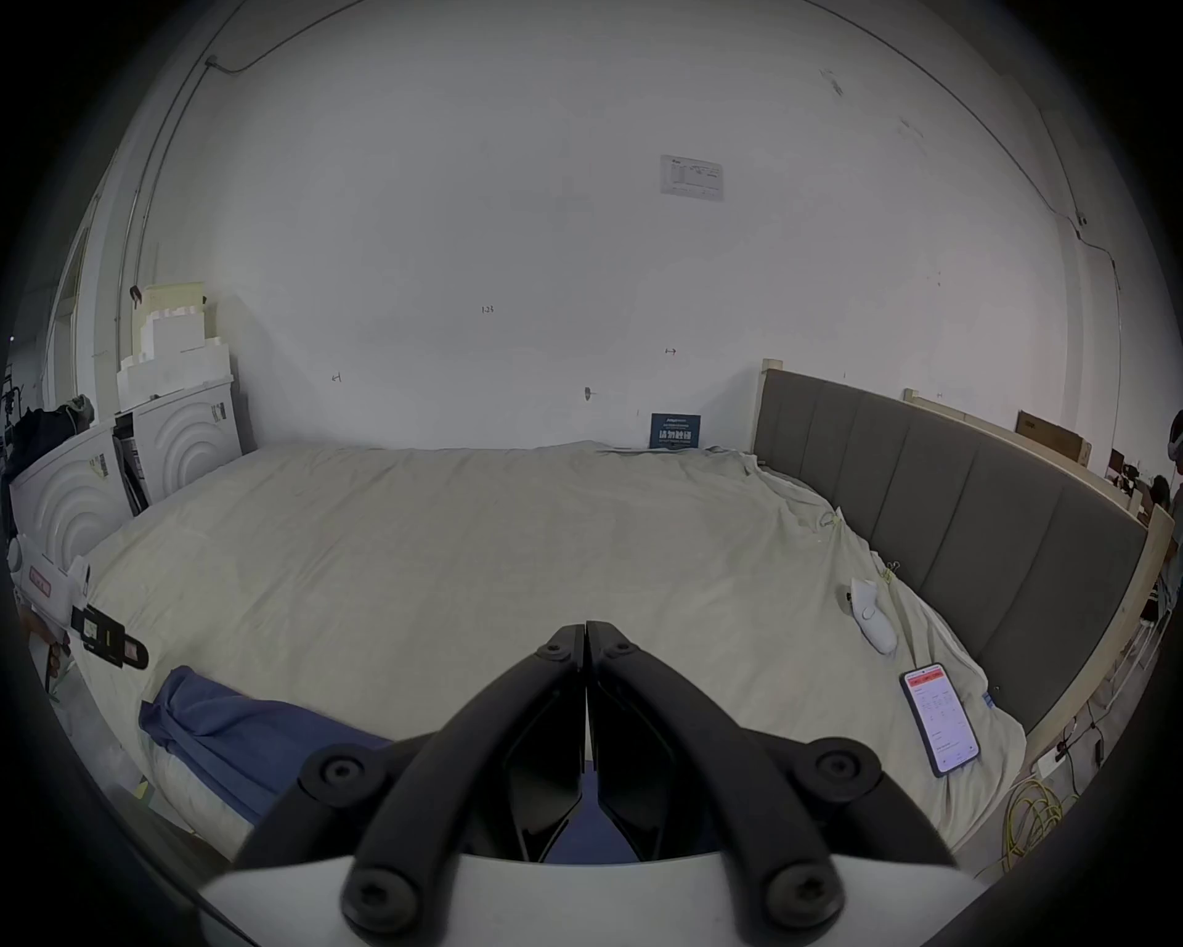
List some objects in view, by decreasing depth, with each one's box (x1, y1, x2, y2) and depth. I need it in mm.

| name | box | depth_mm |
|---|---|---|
| dark blue sign | [649, 414, 701, 449] | 1203 |
| white paper notice | [661, 155, 723, 201] | 871 |
| white handheld device | [849, 579, 897, 655] | 352 |

